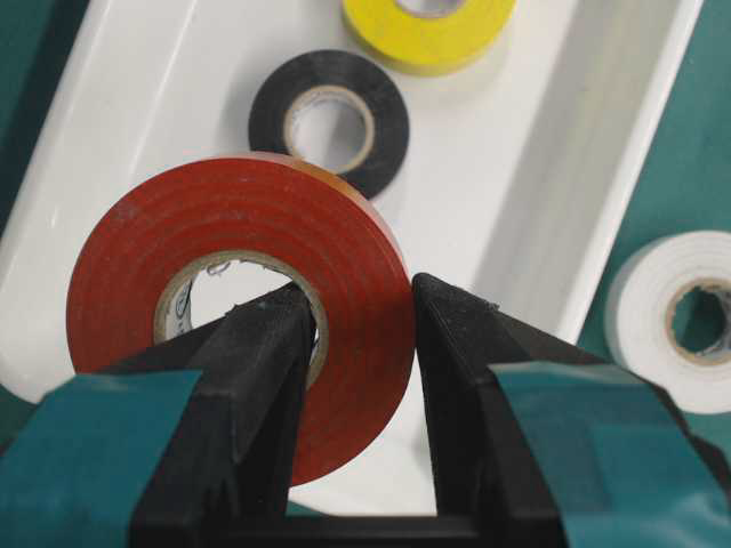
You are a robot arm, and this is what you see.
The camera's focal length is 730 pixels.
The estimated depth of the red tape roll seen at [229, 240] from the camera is 14.6 cm.
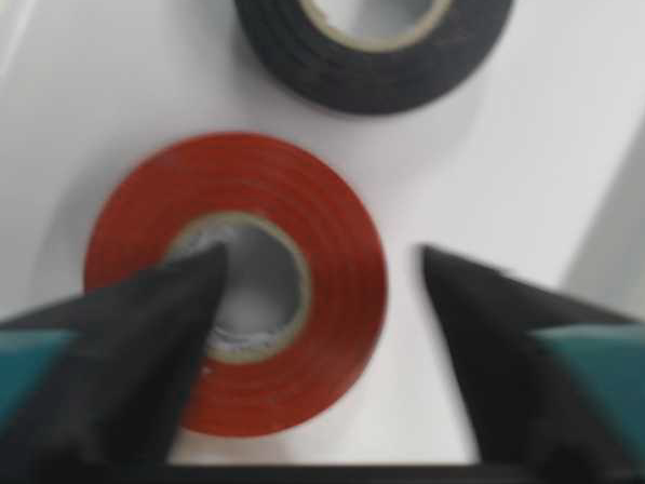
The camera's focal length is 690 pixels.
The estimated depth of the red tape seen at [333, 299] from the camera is 15.9 cm.
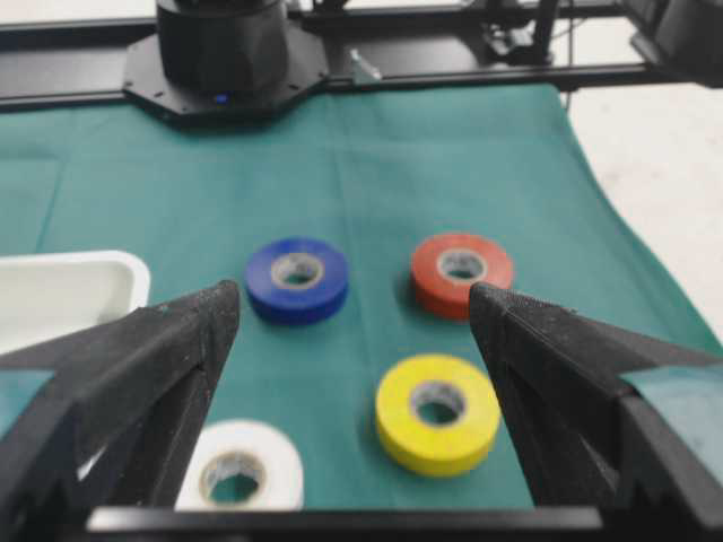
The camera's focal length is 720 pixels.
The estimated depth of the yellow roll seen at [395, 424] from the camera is 41.8 cm.
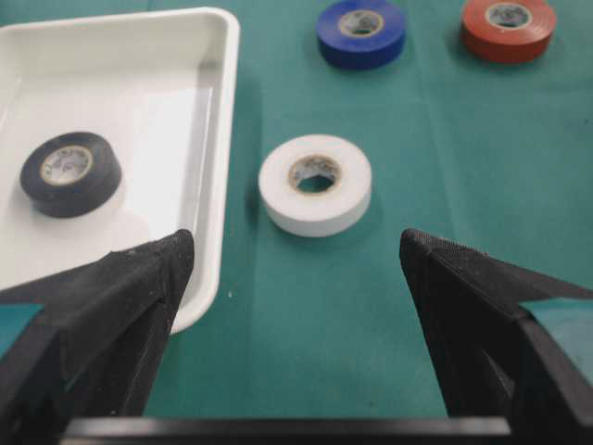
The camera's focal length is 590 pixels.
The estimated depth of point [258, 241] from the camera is 39.3 cm.
